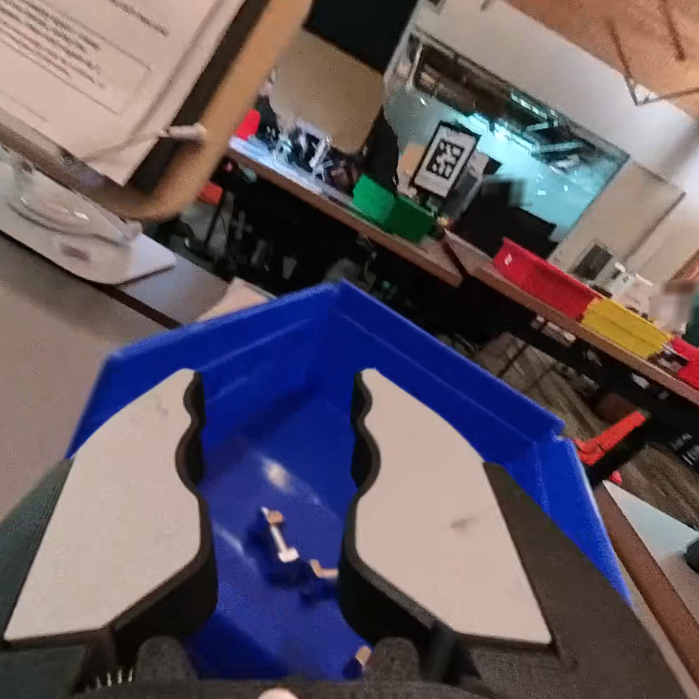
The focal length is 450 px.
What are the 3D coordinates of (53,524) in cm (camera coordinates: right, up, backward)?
(-5.1, -3.0, -6.7)

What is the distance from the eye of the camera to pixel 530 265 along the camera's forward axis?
166.9 cm

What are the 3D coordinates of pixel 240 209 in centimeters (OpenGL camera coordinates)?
(-47.8, 57.4, -194.3)

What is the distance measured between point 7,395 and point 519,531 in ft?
0.882

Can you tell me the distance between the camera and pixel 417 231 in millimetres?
1785

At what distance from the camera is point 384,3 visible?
1.352m

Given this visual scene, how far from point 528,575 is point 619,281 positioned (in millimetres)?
2417

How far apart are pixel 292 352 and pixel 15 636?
0.992 feet

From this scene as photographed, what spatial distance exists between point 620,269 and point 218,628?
2.420 m

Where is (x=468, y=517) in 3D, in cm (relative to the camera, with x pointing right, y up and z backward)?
(2.0, -3.0, -8.2)

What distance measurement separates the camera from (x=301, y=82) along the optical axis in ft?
4.884

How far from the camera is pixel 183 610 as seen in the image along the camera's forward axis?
0.064 meters

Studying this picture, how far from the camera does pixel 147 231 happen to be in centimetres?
197.3

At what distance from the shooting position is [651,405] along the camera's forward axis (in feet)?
5.886

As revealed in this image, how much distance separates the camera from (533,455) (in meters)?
0.371

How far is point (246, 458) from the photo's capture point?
0.295 m
